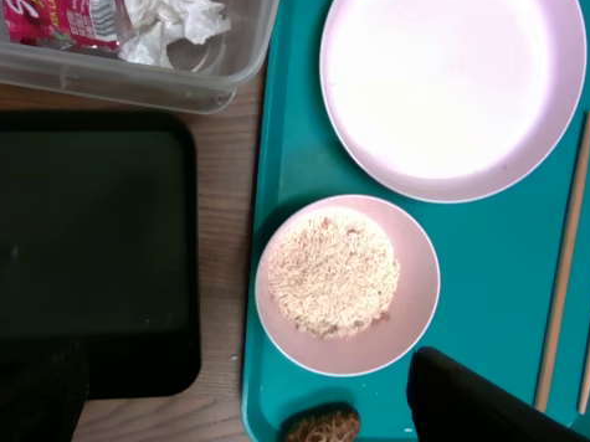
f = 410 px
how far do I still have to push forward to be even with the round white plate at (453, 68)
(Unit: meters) Approximately 0.234 meters.
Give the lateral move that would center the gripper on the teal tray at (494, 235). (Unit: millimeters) Right: 189 millimeters.
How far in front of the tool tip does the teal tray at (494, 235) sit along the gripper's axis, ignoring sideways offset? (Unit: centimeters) Approximately 20.2 centimeters.
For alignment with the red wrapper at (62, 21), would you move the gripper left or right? Left.
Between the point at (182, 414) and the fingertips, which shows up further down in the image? The point at (182, 414).
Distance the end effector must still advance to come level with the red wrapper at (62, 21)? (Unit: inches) Approximately 6.9 inches.
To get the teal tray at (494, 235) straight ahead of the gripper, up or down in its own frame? Down.
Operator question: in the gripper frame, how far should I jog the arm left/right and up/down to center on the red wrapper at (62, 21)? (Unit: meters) Left: 0.102 meters; up: 0.073 meters.
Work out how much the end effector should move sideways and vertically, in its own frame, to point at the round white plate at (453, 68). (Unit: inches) Right: 5.8 inches; up: 1.7 inches.
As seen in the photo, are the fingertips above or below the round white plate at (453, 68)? Below.
